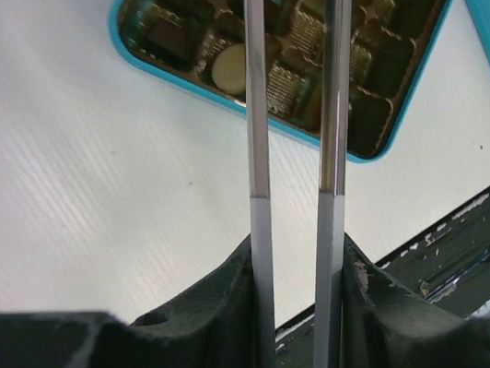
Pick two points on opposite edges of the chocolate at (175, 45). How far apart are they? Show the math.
Actual size ~ 2.7 cm
Endpoints: (148, 31), (192, 55)
Size in pixels = sqrt((192 - 148)**2 + (55 - 31)**2) = 50 px
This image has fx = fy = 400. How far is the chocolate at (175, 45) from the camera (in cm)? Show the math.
Depth = focal length * actual size / size in pixels = 400 * 2.7 / 50 = 21.6 cm
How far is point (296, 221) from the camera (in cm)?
31.9
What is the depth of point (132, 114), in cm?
25.8
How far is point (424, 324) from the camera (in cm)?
6.9
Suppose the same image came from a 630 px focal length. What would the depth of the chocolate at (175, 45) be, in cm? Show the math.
Depth = focal length * actual size / size in pixels = 630 * 2.7 / 50 = 34.0 cm
